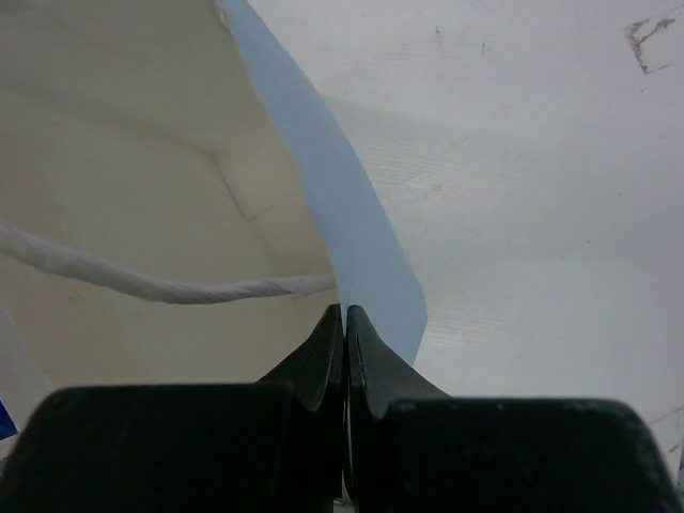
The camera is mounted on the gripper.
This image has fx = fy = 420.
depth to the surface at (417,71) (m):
0.365
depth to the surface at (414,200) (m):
0.373
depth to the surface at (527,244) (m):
0.371
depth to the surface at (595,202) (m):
0.365
